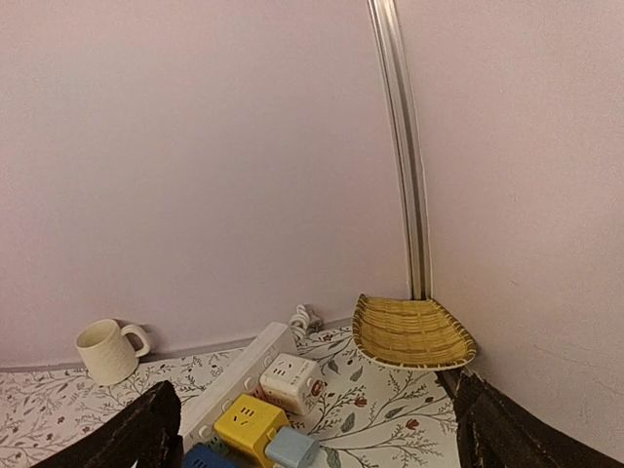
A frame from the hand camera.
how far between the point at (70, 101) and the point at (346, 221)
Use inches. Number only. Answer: 19
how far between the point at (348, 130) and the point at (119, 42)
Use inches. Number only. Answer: 15
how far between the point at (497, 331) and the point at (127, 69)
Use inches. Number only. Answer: 24
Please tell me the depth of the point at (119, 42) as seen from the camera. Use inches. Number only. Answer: 15
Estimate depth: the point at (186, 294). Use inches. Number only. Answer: 21
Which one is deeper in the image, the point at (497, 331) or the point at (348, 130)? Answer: point at (348, 130)
